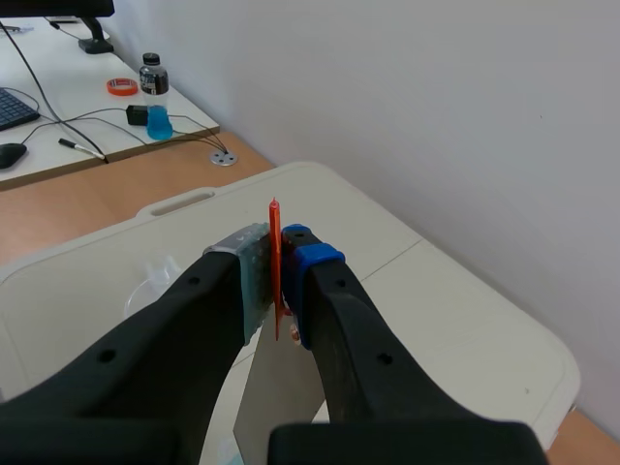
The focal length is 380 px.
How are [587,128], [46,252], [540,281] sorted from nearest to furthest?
[46,252]
[587,128]
[540,281]

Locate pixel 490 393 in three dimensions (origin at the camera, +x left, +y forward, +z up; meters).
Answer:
(-0.204, 0.438, -0.191)

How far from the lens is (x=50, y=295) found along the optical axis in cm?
43.1

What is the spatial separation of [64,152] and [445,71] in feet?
2.980

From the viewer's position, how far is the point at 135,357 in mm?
63

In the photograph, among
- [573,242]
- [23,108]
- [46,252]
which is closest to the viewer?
[46,252]

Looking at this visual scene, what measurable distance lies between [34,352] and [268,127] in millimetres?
770

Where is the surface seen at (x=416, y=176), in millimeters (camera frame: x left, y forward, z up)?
(-199, 750, 106)

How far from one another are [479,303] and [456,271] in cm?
5.8

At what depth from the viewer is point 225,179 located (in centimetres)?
99.3

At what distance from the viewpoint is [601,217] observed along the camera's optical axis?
543 millimetres

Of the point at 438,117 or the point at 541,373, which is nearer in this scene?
the point at 541,373

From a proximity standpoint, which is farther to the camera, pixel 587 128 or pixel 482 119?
pixel 482 119

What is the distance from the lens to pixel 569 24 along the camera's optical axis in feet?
1.593

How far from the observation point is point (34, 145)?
0.946 m

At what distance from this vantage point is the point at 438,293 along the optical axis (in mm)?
535

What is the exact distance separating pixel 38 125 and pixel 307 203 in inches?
34.01

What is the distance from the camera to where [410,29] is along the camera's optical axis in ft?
2.096

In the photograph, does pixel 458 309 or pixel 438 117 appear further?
pixel 438 117

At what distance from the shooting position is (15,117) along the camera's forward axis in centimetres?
99.2

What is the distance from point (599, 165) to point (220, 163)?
840 millimetres

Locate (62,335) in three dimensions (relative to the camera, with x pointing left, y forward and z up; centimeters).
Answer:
(27.3, 40.3, -11.3)

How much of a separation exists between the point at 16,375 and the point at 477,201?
686mm
